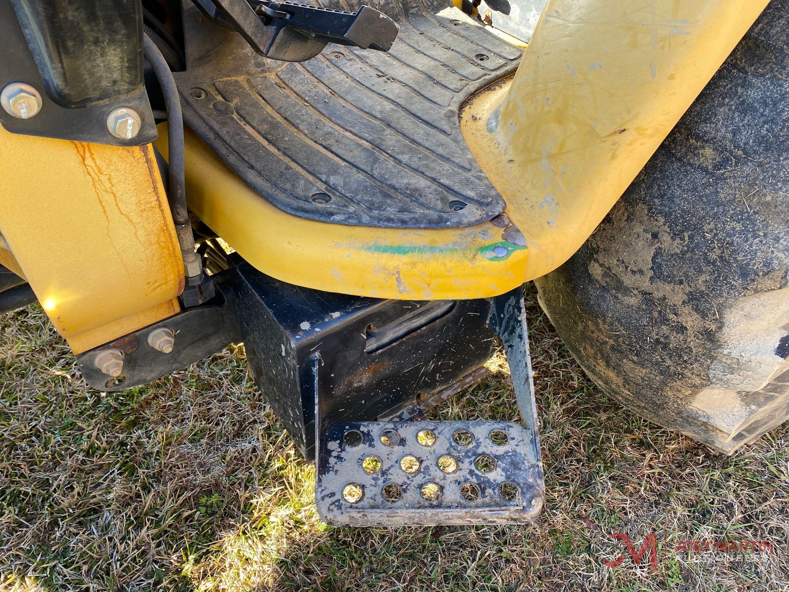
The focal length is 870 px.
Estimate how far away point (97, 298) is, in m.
1.219
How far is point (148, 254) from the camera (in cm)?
122.4
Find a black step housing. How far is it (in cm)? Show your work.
Pixel: (356, 352)
Endpoints: (244, 345), (488, 356)
Apparent span = √((488 - 244)² + (356 - 345)²) = 244 px
Real span ≈ 42.5 cm
Distance = focal length × real span / apparent span = 870 × 42.5 / 244 = 151.5 cm
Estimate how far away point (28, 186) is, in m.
1.068
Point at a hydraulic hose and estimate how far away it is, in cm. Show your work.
Pixel: (176, 160)
Endpoints: (145, 34), (192, 283)
Apparent span = √((192 - 145)² + (283 - 34)²) = 253 px
Real span ≈ 35.7 cm
Distance = focal length × real span / apparent span = 870 × 35.7 / 253 = 122.8 cm
